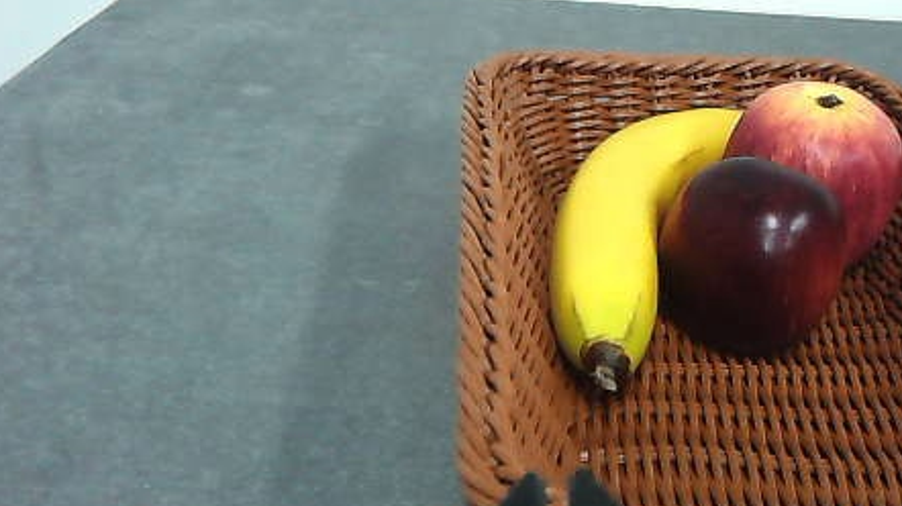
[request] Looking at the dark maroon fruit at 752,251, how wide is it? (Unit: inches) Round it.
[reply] 2
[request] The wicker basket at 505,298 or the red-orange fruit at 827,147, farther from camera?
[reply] red-orange fruit
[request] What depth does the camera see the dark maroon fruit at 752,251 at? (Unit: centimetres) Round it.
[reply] 30
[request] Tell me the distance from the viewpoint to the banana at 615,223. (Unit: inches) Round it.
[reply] 13
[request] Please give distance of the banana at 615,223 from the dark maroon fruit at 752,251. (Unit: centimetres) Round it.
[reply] 5
